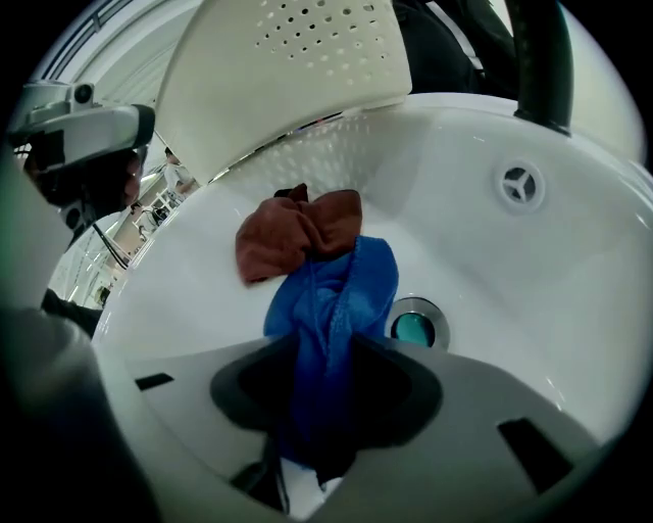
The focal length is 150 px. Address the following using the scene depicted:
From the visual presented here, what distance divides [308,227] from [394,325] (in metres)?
0.122

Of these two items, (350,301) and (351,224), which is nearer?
(350,301)

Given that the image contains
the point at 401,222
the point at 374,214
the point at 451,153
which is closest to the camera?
the point at 451,153

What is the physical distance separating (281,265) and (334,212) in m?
0.081

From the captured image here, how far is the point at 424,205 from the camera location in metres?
0.117

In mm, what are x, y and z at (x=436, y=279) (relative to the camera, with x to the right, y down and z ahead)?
(97, 18, 118)

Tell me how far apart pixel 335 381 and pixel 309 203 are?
17.1cm

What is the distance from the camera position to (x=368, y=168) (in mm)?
160

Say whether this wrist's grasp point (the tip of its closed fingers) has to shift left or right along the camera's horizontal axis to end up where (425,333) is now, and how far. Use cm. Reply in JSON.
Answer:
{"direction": "right", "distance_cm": 8.8}

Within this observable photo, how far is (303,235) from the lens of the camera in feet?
0.504

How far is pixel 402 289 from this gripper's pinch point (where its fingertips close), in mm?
83

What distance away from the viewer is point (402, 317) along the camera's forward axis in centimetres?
11.5

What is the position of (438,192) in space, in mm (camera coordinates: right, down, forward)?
(88, -52, 99)

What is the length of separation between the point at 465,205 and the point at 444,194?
19mm

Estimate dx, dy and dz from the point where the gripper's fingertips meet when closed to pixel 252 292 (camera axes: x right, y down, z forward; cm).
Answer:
(-7.0, -1.8, 4.3)

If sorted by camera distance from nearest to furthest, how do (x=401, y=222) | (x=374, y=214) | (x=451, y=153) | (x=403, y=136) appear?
(x=451, y=153) < (x=403, y=136) < (x=401, y=222) < (x=374, y=214)

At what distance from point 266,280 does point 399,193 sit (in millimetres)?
162

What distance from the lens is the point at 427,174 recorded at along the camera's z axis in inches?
3.96

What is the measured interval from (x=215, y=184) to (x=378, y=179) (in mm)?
236

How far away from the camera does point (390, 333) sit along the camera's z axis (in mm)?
111

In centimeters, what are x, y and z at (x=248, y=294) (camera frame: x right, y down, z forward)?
(-8.1, 3.8, 14.9)

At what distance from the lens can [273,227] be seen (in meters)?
0.153

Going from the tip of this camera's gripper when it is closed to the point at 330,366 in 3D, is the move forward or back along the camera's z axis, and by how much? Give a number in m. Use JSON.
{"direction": "back", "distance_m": 0.020}

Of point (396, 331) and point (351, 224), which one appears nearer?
point (396, 331)

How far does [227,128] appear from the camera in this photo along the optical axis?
0.355 ft

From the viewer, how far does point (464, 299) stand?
0.317 ft

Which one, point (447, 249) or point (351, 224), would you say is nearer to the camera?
point (447, 249)
